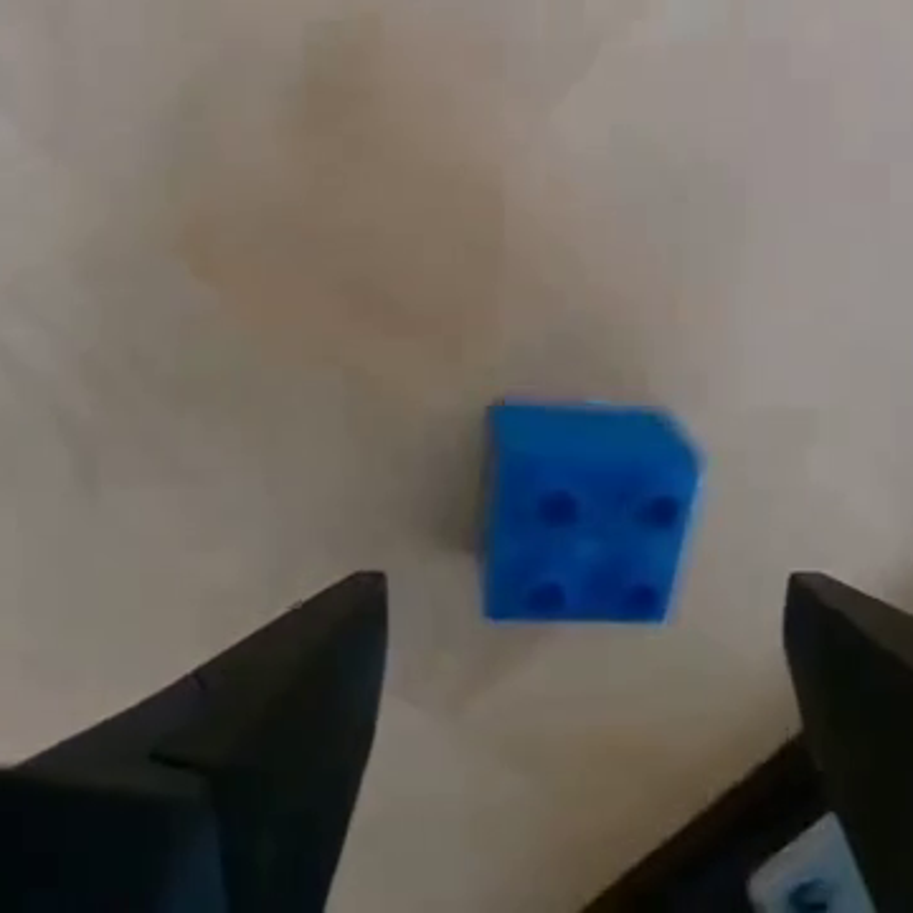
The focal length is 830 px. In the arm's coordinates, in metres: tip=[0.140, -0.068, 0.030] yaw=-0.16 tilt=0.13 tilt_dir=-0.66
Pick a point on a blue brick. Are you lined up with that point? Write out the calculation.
Blue brick: at (582, 511)
Going straight down, the gripper lands at: (563, 530)
Error right in the picture ≈ 0.003 m
Error up in the picture ≈ 0.002 m
Picture right, in the arm's axes = (cos(yaw), sin(yaw)) = (cos(-0.16), sin(-0.16)) = (0.987, -0.159)
Picture up, in the arm's axes = (-sin(yaw), cos(yaw)) = (0.159, 0.987)
Move = error right × picture right + error up × picture up = 0.003 × (0.987, -0.159) + 0.002 × (0.159, 0.987) = (0.003, 0.001) m
New position = tip + move = (0.140, -0.068) + (0.003, 0.001) = (0.143, -0.067) m
Length of the move = √(0.003² + 0.001²) = 0.003 m
Lined up (within 0.02 m)? 0.003 < 0.02, so yes
